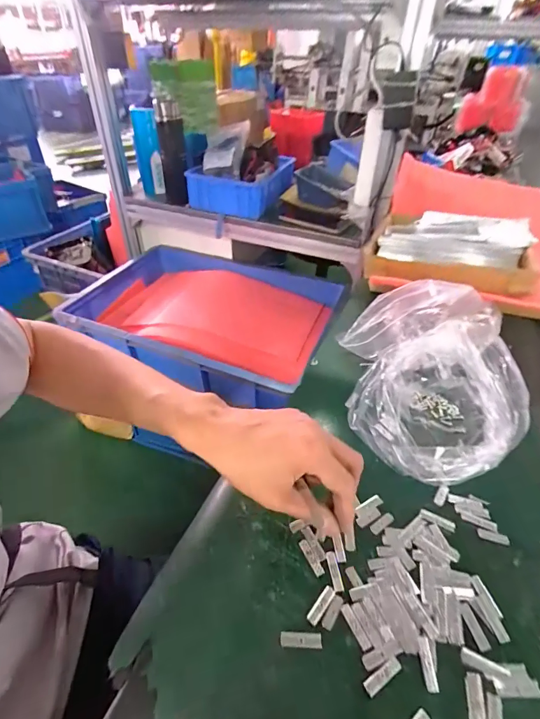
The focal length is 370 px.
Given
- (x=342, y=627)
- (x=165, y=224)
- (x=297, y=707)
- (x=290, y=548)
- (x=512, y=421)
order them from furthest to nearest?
1. (x=165, y=224)
2. (x=512, y=421)
3. (x=290, y=548)
4. (x=342, y=627)
5. (x=297, y=707)

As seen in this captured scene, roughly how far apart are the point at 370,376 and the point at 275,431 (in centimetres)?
19.8

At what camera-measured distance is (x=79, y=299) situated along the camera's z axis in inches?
34.79

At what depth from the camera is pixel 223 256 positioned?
3.407 ft

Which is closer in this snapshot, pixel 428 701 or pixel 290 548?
pixel 428 701

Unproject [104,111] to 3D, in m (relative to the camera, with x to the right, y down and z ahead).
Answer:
(-0.400, -0.600, 0.875)

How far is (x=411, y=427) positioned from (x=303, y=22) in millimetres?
734

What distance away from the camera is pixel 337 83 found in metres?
2.10

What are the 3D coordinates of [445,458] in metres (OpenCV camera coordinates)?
(0.171, 0.097, 0.363)

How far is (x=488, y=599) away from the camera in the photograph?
300 mm

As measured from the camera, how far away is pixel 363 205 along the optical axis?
0.82 m

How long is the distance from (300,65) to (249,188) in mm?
1827

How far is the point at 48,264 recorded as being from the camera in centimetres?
117.3

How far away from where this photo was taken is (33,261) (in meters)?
1.21

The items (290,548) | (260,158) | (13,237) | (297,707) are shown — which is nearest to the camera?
(297,707)

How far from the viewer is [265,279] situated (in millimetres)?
1031

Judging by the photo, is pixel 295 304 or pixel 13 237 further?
pixel 13 237

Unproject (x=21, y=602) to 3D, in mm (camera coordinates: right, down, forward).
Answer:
(-226, 220, 331)

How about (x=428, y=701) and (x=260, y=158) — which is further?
(x=260, y=158)

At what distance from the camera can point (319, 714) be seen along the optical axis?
0.25m

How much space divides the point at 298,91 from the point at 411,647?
9.357ft

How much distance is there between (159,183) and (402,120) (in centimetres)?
66.0

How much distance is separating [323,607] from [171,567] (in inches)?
5.28
